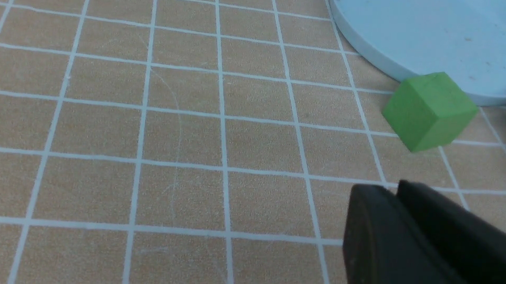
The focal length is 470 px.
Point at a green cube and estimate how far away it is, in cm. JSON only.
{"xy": [429, 111], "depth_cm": 27.9}
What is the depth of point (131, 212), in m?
0.234
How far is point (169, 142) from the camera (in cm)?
26.7
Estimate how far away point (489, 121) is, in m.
0.332
